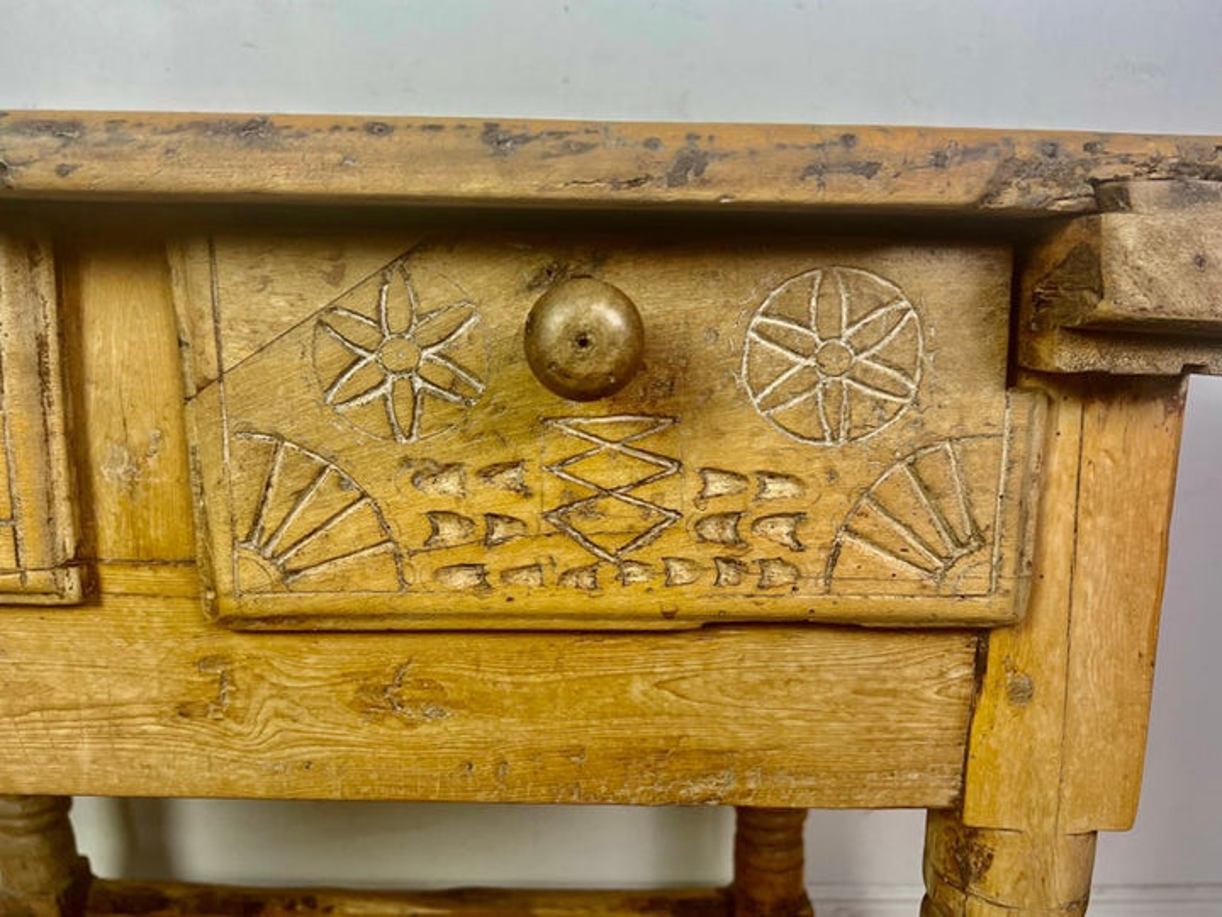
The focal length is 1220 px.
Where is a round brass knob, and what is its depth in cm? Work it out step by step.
Pixel: (584, 338)
Opposite edges: (572, 279), (598, 398)
Span in pixels = √((598 - 572)² + (398 - 279)²) = 122 px
Physical span ≈ 5.6 cm
Depth = focal length · physical span / span in pixels = 1220 · 5.6 / 122 = 56.0 cm
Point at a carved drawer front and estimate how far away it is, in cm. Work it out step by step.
Pixel: (625, 484)
Opposite edges: (190, 416), (1032, 444)
Span in pixels = √((1032 - 190)² + (444 - 416)²) = 842 px
Physical span ≈ 43.5 cm
Depth = focal length · physical span / span in pixels = 1220 · 43.5 / 842 = 63.0 cm
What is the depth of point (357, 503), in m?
0.637
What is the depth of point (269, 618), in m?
0.655
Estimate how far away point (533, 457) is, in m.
0.631
